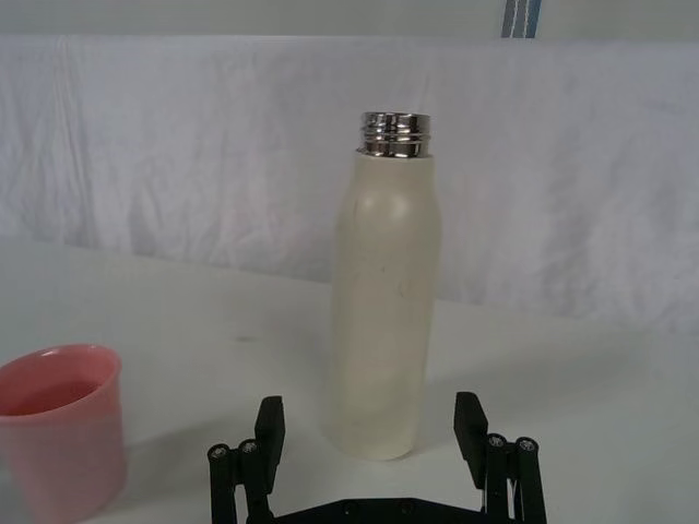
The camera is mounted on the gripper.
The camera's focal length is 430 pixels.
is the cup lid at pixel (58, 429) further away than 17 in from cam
no

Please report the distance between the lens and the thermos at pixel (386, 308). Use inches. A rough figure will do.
10

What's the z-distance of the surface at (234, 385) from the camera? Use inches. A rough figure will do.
15

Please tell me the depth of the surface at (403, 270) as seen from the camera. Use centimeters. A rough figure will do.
24

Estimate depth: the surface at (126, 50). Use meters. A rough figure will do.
0.60

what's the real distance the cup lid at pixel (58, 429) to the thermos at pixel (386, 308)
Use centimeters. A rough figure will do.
18

